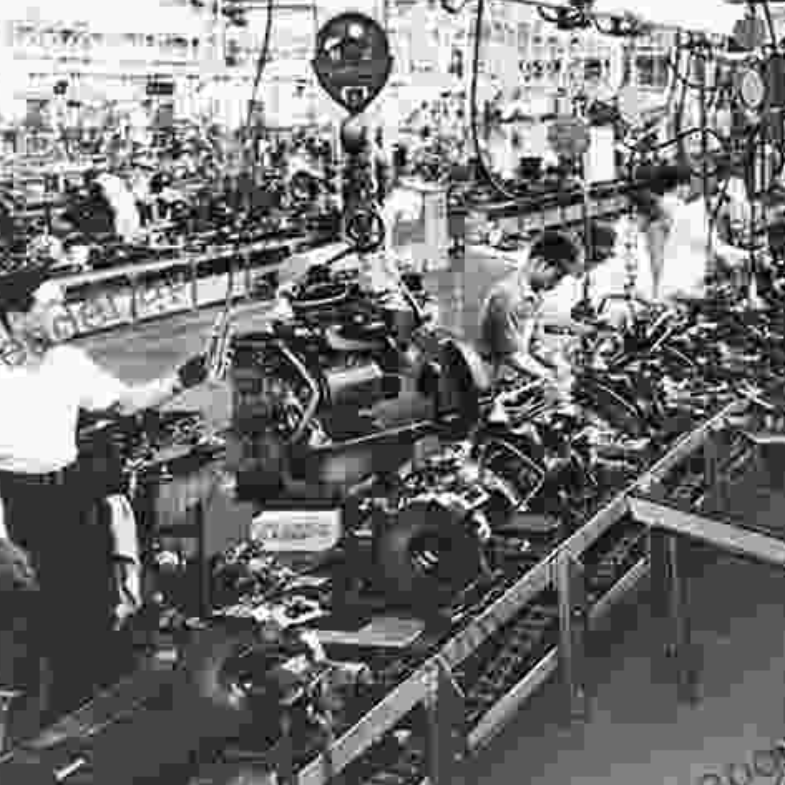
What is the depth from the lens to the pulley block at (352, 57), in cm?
448.8
